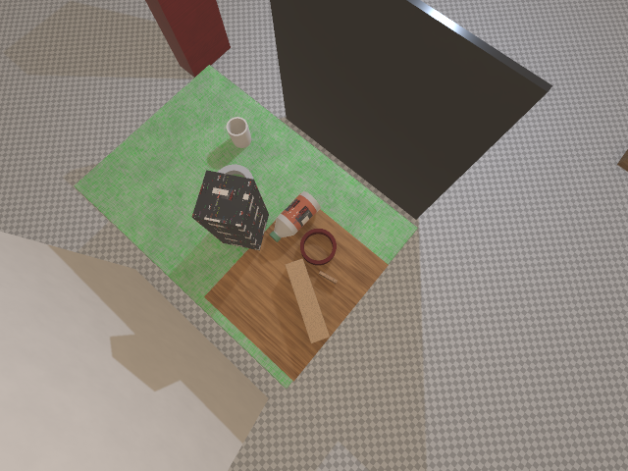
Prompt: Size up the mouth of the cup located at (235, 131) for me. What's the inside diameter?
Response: 4.9 centimetres

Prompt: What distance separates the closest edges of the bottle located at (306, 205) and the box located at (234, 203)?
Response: 2.0 centimetres

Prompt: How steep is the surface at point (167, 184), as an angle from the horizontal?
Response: 0°

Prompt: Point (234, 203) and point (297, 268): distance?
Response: 24.2 centimetres

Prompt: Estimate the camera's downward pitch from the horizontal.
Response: 76°

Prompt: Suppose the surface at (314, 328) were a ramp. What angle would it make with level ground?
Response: 0°

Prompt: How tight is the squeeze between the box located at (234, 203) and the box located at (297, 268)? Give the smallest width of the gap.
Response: 8.5 centimetres

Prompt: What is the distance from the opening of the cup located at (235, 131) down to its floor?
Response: 6.4 centimetres

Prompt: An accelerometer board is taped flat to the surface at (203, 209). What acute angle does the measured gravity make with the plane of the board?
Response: 90°

